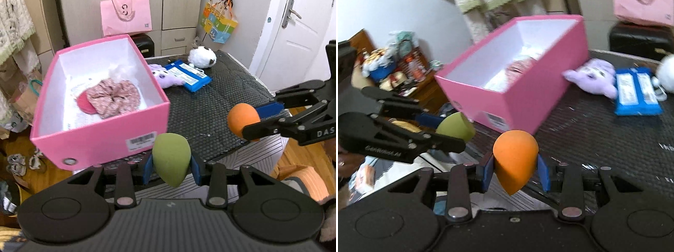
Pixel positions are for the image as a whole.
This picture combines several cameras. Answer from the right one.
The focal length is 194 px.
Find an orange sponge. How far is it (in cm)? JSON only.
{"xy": [514, 159], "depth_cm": 12.3}
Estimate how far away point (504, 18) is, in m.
1.475
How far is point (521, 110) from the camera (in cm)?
29.1
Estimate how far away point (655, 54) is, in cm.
70.1
